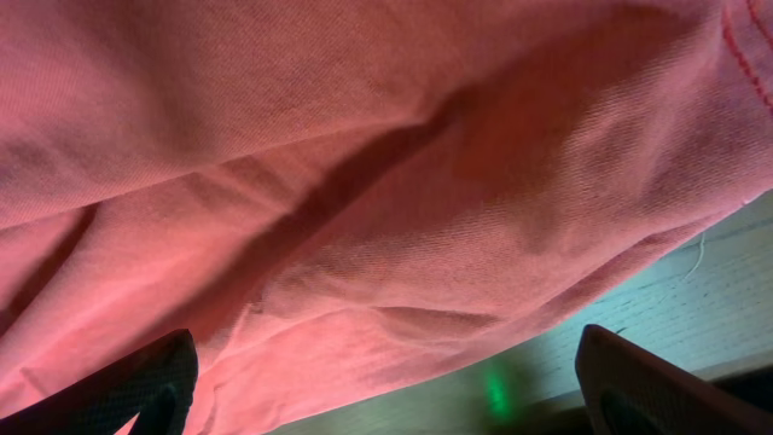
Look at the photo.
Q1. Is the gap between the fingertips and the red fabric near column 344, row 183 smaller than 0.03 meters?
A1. no

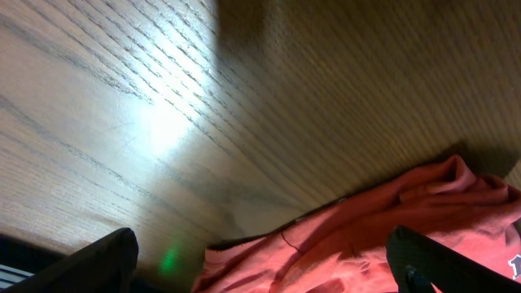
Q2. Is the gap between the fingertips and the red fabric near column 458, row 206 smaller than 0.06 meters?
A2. no

